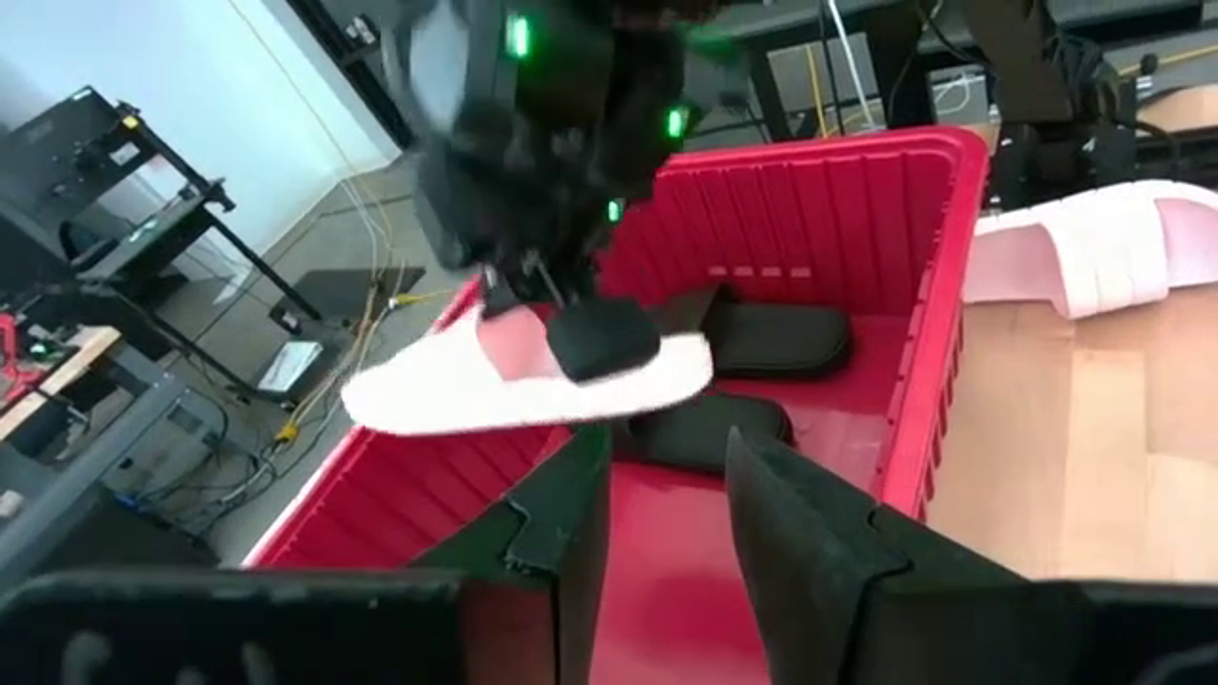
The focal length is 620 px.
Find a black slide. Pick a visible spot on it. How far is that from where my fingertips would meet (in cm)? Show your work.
Where the fingertips would meet: at (671, 456), depth: about 11.0 cm
Black slide: at (674, 438), depth: about 61.4 cm
Forward = object depth - fingertip depth = 61.4 - 11.0 = 50.4 cm
Right of the fingertips: about 5.0 cm
Down from the fingertips: about 7.0 cm
Straight-line distance = sqrt(forward^2 + right^2 + down^2) = sqrt(50.4^2 + 5.0^2 + 7.0^2) = 51.1 cm
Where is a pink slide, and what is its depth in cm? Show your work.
Pixel: (1093, 250)
Edge pixels: (1079, 195), (1104, 310)
Size in the image = sqrt((1104 - 1079)^2 + (310 - 195)^2) = 118 px
True size: about 10.1 cm
Distance = focal length * true size / size in the image = 620 * 10.1 / 118 = 53.1 cm
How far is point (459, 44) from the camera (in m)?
0.234
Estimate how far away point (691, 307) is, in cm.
68.6
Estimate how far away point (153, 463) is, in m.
3.271
